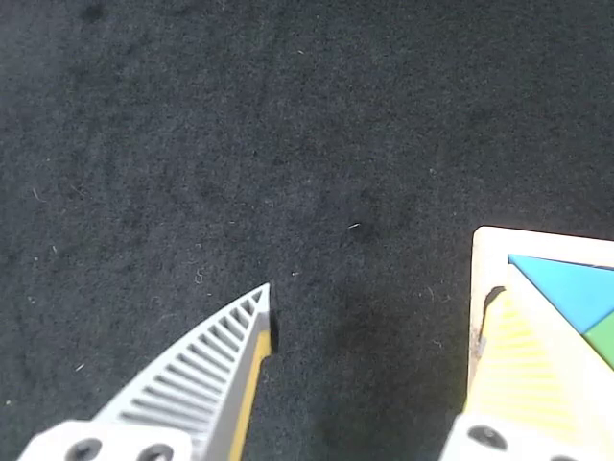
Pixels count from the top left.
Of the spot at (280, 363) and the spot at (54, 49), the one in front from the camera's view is the spot at (280, 363).
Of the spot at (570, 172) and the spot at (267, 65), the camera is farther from the spot at (267, 65).
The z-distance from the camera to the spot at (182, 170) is 7.3 inches.
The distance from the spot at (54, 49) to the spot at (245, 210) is 5.2 inches.
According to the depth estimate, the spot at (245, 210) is 7.0 inches from the camera.
